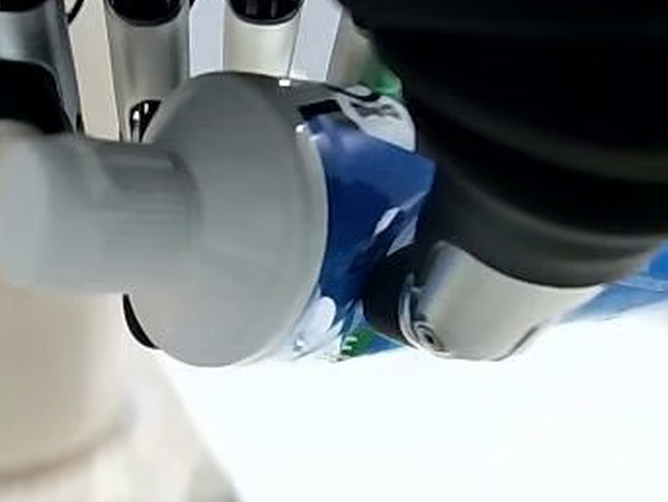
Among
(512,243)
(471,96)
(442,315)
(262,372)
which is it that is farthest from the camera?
(262,372)

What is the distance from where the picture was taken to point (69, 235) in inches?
3.24

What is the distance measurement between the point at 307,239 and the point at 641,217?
0.05m

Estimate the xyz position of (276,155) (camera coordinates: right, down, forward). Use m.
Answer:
(-0.010, -0.016, 0.099)

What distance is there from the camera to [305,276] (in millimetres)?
99

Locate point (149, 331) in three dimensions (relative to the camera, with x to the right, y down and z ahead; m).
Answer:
(-0.034, 0.015, 0.109)

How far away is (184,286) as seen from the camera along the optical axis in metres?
0.10

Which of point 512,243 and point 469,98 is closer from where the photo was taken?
point 469,98

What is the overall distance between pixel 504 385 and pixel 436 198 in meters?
0.25

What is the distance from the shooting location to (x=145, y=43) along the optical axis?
137 mm

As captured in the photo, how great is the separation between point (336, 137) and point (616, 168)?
0.180 ft

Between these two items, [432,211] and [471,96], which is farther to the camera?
[432,211]

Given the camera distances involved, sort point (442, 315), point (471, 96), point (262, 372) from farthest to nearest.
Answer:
point (262, 372), point (442, 315), point (471, 96)

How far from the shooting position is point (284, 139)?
0.331ft

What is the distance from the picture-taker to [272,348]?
104 mm

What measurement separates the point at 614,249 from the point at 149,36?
4.21 inches

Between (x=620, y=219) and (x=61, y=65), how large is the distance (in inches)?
4.01

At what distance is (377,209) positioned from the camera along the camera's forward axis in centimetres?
10.9

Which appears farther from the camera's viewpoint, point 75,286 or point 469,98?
point 75,286

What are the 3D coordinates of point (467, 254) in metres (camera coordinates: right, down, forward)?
(0.019, 0.001, 0.091)

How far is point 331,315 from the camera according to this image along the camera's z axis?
11.1 centimetres

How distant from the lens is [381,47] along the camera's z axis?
0.07 metres

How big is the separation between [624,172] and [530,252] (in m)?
0.02
